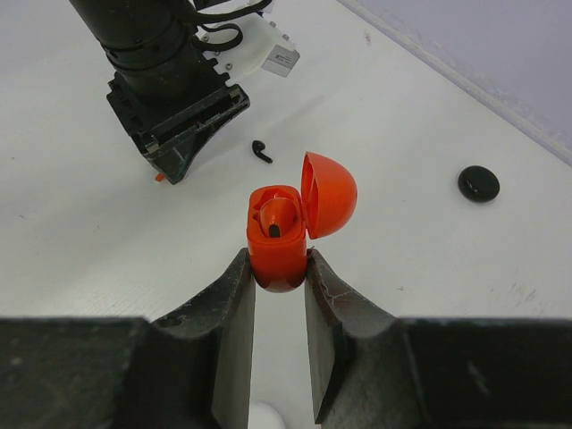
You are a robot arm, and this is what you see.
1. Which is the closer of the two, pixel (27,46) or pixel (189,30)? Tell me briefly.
Of pixel (27,46) and pixel (189,30), nearest the camera position is pixel (189,30).
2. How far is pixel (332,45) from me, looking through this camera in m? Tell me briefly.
In this image, the depth of pixel (332,45) is roughly 0.517 meters.
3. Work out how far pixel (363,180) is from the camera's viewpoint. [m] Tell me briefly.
The depth of pixel (363,180) is 0.407 meters.
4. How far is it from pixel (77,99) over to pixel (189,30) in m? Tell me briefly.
The distance from pixel (77,99) to pixel (189,30) is 0.224 meters.
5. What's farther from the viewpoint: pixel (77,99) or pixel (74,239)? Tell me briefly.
Between pixel (77,99) and pixel (74,239), the greater distance from the camera belongs to pixel (77,99).
